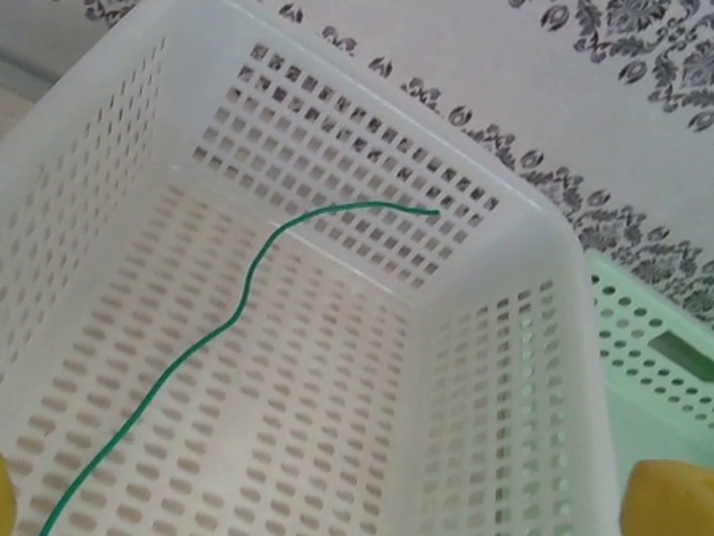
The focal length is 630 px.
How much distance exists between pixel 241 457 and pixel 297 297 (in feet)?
0.332

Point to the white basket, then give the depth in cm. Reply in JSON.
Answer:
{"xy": [563, 254], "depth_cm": 36.4}

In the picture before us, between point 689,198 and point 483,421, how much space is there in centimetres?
22.2

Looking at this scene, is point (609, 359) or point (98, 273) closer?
point (98, 273)

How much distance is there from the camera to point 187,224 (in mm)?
342

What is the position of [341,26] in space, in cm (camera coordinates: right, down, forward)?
(-0.9, -13.4, 34.5)

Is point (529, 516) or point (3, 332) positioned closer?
point (3, 332)

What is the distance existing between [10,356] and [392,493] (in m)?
0.196

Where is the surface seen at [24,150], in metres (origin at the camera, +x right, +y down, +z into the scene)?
(-0.109, -0.038, 0.197)

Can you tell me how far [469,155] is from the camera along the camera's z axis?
0.355 metres

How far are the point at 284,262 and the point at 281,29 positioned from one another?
0.129 metres

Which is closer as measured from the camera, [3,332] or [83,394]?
[3,332]

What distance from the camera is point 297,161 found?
1.167ft

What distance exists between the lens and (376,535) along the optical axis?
30.8 cm

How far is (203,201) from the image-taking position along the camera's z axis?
35.6 centimetres

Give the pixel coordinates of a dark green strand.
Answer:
(244, 294)

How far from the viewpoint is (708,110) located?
1.241ft

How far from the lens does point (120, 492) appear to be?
0.821ft

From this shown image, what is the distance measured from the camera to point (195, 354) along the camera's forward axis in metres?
0.302
